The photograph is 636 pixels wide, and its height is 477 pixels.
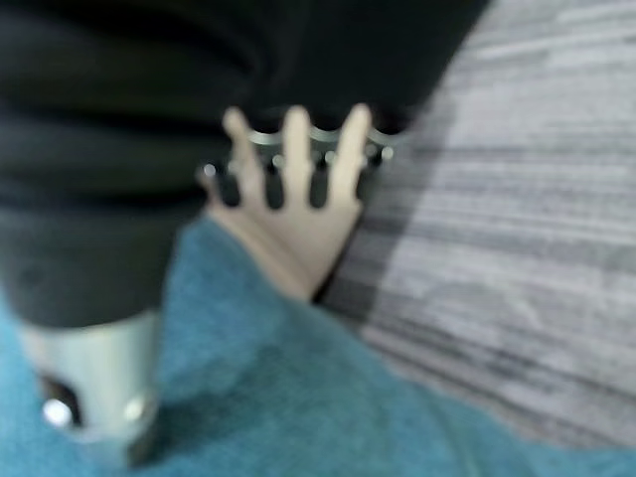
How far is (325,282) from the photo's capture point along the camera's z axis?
1.353 feet

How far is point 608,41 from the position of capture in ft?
1.215

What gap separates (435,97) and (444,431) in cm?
49.0

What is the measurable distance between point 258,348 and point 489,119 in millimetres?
444

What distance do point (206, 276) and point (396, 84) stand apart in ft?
0.255

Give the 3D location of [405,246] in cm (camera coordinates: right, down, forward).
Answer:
(12.3, -0.8, 37.3)

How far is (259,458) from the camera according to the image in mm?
73

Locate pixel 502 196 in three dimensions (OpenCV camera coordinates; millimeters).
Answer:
(216, -62, 341)

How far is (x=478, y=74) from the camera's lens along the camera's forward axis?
451mm

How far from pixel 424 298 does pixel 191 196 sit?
317 millimetres

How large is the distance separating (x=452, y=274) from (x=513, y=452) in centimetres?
21.5

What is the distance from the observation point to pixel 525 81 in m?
0.402

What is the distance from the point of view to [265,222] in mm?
240

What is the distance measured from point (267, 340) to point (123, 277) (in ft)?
0.164

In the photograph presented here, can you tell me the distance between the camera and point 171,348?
85 mm

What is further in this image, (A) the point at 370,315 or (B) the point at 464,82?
(B) the point at 464,82

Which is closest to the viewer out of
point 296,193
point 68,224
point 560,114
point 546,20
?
point 68,224

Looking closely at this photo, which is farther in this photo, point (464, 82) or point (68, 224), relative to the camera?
point (464, 82)

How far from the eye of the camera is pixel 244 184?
221 millimetres

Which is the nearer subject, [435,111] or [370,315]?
[370,315]

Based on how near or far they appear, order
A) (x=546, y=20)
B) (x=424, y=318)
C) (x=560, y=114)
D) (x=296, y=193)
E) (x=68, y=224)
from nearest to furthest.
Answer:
(x=68, y=224)
(x=296, y=193)
(x=424, y=318)
(x=560, y=114)
(x=546, y=20)

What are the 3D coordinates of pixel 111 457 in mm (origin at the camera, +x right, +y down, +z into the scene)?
(-39, 42, 65)

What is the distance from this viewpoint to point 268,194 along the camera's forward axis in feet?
0.504
